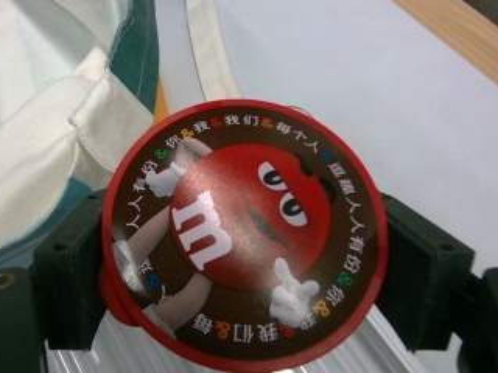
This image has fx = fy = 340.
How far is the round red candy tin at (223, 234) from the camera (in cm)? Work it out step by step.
Physical size ~ 6.6 cm
Edge pixels: (103, 231), (386, 239)
Apparent size = sqrt((386 - 103)**2 + (239 - 231)**2) = 283 px
Depth = focal length * physical size / apparent size = 340 * 6.6 / 283 = 7.9 cm
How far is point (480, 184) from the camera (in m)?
0.227
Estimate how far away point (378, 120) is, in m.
0.244
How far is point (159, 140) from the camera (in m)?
0.087
